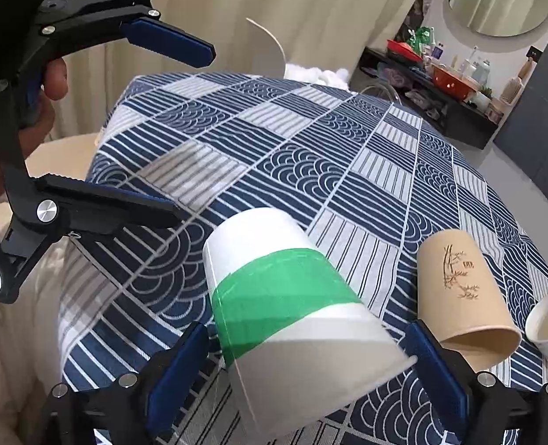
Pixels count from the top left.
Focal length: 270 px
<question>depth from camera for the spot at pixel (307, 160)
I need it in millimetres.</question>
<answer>266</answer>
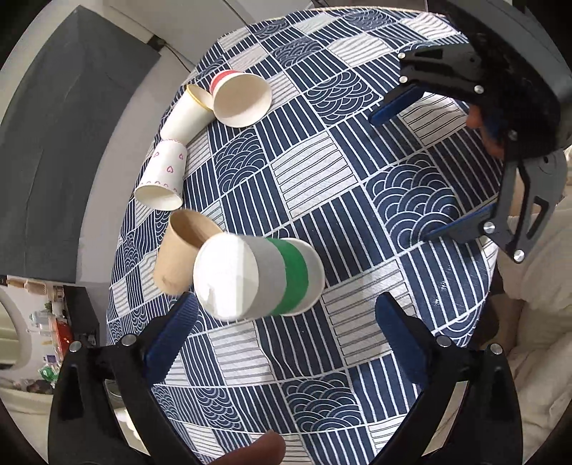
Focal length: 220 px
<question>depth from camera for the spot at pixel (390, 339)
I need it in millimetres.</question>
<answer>88</answer>
